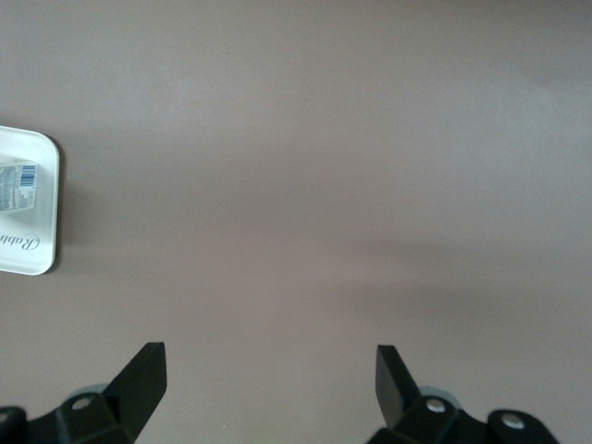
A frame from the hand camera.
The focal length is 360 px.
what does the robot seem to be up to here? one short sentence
It looks like a pick-and-place job, with the open gripper not holding anything yet.
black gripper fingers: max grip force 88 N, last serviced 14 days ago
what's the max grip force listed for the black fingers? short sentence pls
The max grip force listed is 88 N.
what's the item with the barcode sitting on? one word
Tray
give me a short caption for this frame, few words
Black gripper fingers over a mostly bare surface
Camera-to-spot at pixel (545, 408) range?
615 millimetres.
